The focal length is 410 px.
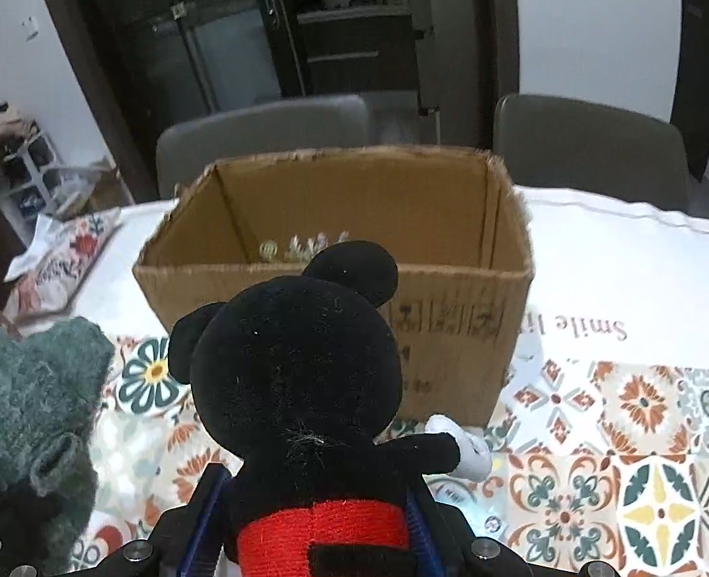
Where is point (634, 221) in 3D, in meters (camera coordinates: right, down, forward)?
(0.389, -0.113, 0.468)

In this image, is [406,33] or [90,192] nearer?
[90,192]

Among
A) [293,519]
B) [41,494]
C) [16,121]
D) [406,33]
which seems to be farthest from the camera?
[406,33]

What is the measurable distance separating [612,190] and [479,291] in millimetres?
519

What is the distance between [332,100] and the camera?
551mm

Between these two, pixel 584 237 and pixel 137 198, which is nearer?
pixel 584 237

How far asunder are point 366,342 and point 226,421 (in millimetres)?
43

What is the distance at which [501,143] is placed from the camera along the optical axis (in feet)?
1.794

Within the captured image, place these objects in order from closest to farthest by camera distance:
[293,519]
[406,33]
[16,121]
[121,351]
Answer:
1. [293,519]
2. [121,351]
3. [16,121]
4. [406,33]

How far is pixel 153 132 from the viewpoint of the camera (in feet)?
4.963

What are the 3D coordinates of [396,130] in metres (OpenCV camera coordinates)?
(0.278, -1.007, 2.449)

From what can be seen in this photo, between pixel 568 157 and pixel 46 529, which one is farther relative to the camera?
pixel 568 157

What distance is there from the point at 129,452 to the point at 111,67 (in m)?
1.646

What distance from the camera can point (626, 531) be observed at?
0.206 m

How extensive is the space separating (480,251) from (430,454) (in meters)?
0.266

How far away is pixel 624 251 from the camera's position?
0.423 meters

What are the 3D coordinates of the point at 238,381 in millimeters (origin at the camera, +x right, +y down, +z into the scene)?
(-30, 24, 102)

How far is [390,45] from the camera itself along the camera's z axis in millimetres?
2705

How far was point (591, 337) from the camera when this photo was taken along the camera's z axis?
336mm

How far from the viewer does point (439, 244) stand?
0.347 meters

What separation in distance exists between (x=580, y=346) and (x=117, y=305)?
0.513 m

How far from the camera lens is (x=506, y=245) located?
0.815 ft

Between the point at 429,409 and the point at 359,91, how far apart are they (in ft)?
10.491
